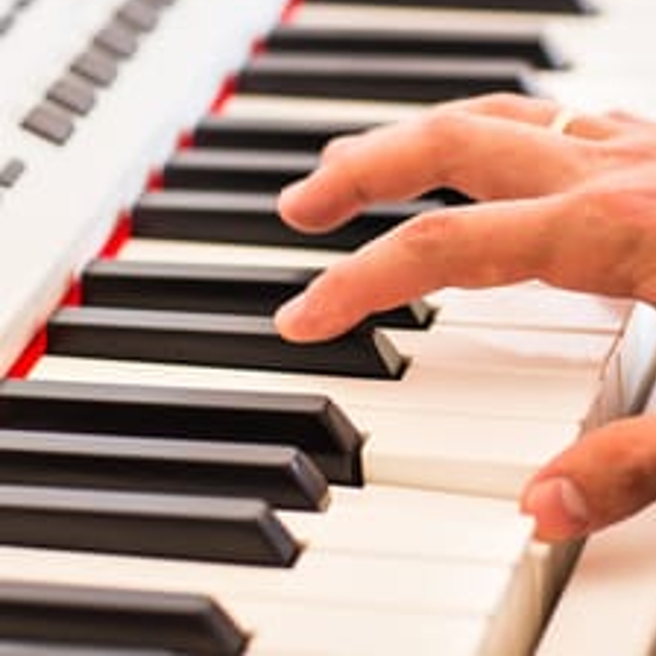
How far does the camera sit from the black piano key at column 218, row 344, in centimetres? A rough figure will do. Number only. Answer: 81
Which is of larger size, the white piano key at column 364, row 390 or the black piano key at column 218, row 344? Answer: white piano key
